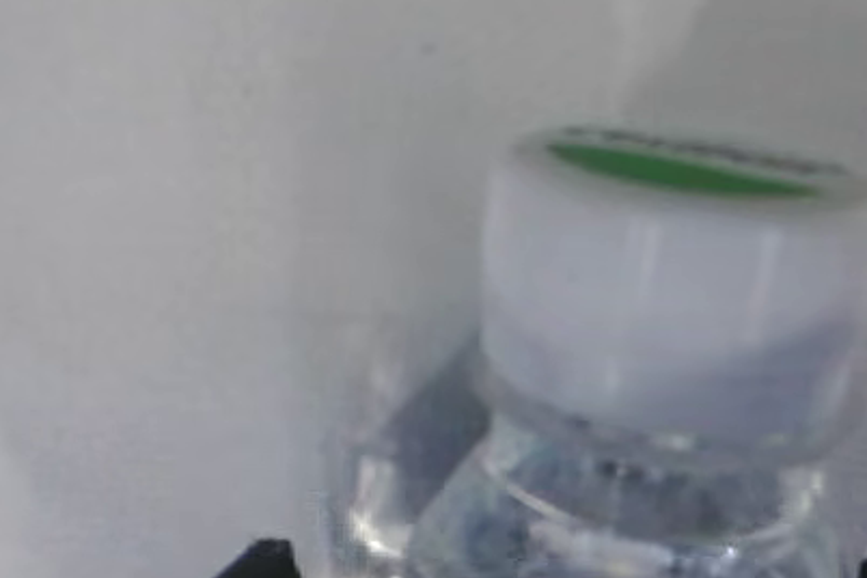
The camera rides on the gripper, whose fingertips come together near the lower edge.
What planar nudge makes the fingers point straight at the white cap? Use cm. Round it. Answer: right by 1, up by 3
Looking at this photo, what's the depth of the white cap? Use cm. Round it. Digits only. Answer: 10
